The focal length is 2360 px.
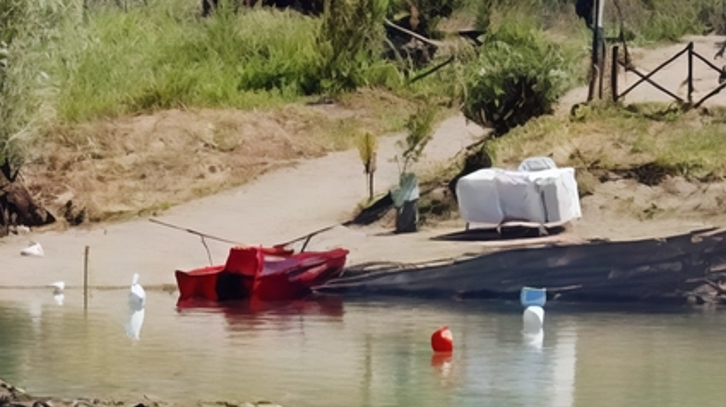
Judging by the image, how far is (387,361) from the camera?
27.2 meters

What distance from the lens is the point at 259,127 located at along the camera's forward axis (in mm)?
45143

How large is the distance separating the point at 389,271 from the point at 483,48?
10.8 metres

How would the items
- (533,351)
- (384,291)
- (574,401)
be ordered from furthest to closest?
(384,291)
(533,351)
(574,401)

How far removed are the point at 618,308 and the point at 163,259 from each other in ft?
27.6

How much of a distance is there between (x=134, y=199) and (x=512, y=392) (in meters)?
18.5

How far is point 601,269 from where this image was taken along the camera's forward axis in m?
34.6

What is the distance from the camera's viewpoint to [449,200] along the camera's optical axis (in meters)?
39.1

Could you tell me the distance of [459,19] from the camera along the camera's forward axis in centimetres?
5577

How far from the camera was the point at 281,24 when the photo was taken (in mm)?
51020

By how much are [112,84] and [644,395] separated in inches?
955

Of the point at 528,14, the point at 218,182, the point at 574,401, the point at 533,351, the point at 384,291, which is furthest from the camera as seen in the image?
the point at 528,14

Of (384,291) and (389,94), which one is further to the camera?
(389,94)

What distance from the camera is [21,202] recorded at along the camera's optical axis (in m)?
41.4

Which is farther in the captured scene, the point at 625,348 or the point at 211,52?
the point at 211,52

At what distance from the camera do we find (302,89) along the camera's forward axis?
4805 cm

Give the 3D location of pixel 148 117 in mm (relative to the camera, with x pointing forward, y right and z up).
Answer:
(45357, -4136, 1664)

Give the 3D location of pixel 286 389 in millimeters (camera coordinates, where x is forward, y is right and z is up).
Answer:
(24419, -790, -1928)

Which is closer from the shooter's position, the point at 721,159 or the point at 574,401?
the point at 574,401

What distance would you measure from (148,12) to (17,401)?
32632 millimetres

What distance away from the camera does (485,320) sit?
31.7m

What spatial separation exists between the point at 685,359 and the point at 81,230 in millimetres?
15995

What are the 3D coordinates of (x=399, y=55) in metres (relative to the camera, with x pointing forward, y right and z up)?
(50.80, 0.79, 3.18)
